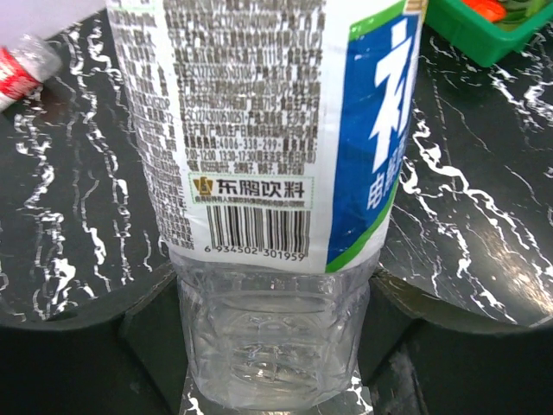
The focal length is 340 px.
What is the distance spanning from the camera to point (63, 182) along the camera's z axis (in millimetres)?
471

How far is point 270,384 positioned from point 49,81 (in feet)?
2.050

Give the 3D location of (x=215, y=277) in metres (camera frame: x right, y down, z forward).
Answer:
(-0.016, 0.017, 0.086)

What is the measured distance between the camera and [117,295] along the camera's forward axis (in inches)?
3.56

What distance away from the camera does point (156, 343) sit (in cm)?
9.2

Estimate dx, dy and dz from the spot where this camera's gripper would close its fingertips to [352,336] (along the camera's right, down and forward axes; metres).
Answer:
(0.025, 0.020, -0.045)

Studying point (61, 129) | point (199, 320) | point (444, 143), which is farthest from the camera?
point (61, 129)

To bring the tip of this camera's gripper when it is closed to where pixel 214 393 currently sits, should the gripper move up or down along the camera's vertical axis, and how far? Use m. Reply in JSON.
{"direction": "down", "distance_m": 0.042}

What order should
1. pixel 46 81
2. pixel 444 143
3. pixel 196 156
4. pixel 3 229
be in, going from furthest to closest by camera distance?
1. pixel 46 81
2. pixel 3 229
3. pixel 444 143
4. pixel 196 156

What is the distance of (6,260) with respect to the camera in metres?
0.448

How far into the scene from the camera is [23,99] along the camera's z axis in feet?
1.756

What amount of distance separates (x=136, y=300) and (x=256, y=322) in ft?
0.106

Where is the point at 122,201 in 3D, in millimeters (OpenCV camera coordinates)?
(-206, -13, 445)

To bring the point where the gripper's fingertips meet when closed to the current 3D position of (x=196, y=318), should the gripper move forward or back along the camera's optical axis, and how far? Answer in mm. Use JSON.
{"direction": "back", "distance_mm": 51}

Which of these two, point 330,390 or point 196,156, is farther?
point 330,390

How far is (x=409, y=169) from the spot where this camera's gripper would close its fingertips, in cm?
29.3

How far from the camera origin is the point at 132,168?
0.458 metres

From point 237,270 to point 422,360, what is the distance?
1.79 inches

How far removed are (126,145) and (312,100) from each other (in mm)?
473

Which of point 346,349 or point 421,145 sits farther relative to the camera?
point 421,145

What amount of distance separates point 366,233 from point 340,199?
12mm

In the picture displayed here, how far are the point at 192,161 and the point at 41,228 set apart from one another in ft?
1.622

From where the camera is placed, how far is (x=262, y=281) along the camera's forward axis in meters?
0.086

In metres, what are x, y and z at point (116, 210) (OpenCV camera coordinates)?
(-0.213, 0.000, 0.442)

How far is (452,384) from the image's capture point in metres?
0.059

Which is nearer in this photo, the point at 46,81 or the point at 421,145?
the point at 421,145

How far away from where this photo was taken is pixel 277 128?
0.202ft
